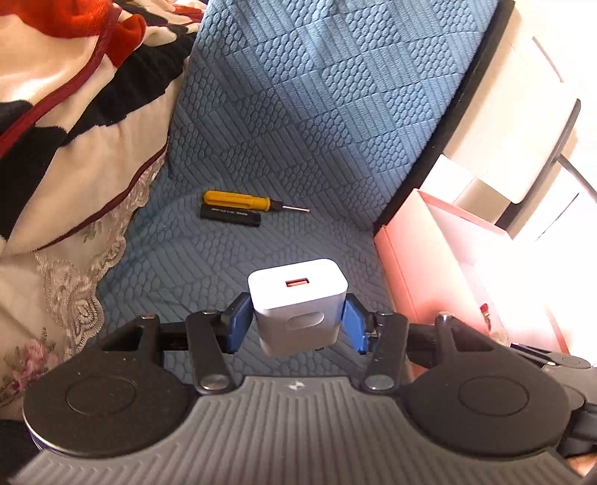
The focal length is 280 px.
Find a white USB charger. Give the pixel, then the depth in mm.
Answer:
(299, 304), 123 mm

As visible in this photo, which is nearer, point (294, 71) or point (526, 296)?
point (294, 71)

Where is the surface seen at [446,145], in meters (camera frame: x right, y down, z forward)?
(0.225, -0.135, 0.365)

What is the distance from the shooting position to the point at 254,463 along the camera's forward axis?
0.037 metres

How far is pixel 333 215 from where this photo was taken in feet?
1.473

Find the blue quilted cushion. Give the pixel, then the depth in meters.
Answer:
[317, 123], 0.359 meters

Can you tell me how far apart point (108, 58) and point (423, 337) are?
12.28 inches

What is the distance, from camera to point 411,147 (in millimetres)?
372

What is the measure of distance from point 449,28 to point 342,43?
0.158m

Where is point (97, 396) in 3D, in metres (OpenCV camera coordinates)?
(-0.047, 0.038, 0.045)

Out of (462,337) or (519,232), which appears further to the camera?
(519,232)

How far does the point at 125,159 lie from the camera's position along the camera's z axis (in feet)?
0.727

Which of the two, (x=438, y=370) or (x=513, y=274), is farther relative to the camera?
(x=513, y=274)

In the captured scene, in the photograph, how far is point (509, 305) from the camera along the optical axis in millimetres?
438

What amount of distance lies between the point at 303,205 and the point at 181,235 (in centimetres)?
19.7

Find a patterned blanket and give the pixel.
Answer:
(67, 112)

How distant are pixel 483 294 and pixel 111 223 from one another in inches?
25.53

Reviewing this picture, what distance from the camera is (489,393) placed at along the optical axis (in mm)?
47

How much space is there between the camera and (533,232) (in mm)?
522

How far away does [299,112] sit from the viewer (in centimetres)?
34.8
